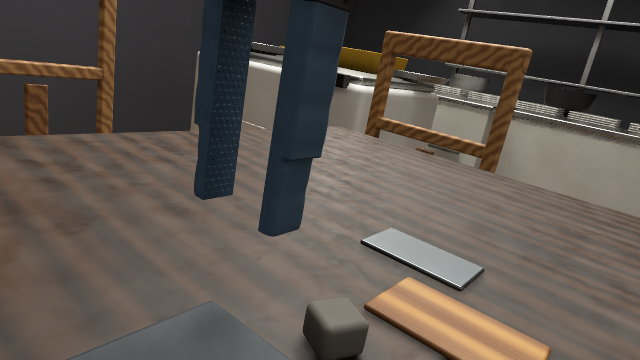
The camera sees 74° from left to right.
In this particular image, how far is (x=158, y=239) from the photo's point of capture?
0.402 meters

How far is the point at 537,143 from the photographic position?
2645mm

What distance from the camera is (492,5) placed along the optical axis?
4142mm

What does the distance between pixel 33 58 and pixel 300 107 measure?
10.640 feet

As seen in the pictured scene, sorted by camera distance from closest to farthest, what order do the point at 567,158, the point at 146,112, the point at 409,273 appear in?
the point at 409,273 → the point at 567,158 → the point at 146,112

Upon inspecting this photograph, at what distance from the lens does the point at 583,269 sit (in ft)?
1.695

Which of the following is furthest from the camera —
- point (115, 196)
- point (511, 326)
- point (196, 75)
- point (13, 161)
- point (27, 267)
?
point (196, 75)

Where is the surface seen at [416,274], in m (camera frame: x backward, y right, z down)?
(-0.426, 0.097, 0.095)

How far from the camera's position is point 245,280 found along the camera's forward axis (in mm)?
360

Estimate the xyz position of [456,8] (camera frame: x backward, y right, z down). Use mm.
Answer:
(-4362, 1409, -1771)

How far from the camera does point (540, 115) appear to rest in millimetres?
2606

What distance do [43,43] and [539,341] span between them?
3.297 m

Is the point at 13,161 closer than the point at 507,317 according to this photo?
No

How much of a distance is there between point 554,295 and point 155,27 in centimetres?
350.4

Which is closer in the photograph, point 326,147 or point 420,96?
point 326,147

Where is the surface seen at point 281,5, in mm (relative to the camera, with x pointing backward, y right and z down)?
(-4206, -383, -1737)

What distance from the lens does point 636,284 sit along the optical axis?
1.643 ft

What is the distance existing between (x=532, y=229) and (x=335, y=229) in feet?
1.076

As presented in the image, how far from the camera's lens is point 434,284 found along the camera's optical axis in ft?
1.353

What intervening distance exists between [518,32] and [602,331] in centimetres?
428.0

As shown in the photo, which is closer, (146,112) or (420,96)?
(420,96)

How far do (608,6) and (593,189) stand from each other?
47.67 inches

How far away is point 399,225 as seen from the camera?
1.806 feet
